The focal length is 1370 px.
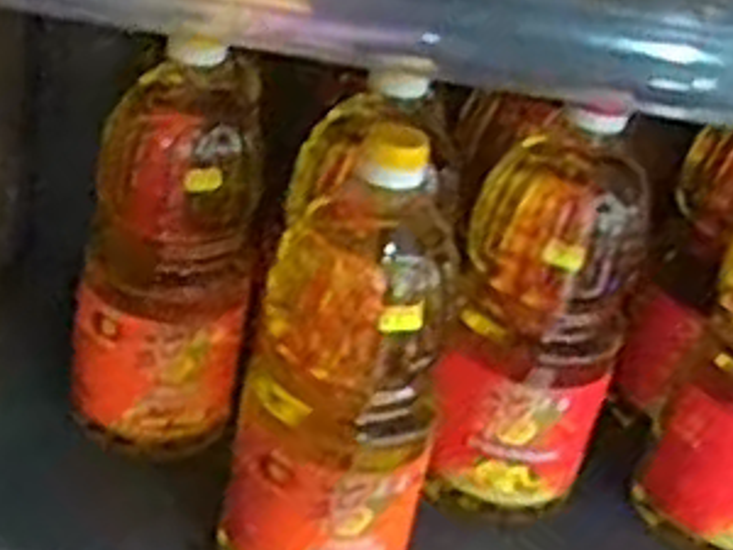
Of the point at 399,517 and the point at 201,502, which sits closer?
the point at 399,517

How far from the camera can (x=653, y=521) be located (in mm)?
869

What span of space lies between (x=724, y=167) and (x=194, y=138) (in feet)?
1.21

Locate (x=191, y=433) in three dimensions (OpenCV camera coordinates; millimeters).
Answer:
(-109, 99, 847)

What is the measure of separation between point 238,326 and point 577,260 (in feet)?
0.67

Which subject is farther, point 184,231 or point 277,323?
point 184,231

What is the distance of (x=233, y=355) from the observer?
82.7cm

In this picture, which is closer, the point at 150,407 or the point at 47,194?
the point at 150,407

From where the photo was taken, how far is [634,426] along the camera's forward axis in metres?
0.97

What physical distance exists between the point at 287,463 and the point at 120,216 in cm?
17.2

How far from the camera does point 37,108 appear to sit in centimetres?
98.3

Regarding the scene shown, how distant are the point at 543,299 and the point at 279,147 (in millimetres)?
209

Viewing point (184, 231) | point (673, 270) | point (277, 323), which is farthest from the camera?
point (673, 270)

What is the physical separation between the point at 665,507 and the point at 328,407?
258mm

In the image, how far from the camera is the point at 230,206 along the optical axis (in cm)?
77.4

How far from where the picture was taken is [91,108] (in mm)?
990

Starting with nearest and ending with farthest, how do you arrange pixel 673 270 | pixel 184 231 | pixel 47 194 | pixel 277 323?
1. pixel 277 323
2. pixel 184 231
3. pixel 673 270
4. pixel 47 194

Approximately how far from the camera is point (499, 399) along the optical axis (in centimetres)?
80.3

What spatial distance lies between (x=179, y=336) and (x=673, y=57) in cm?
34.7

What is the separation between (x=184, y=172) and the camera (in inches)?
29.85

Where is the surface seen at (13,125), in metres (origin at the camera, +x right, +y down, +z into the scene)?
(-0.259, -0.110, 0.981)

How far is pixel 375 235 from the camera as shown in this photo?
26.69 inches

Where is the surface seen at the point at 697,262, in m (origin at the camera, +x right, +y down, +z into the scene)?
(0.198, -0.008, 0.867)
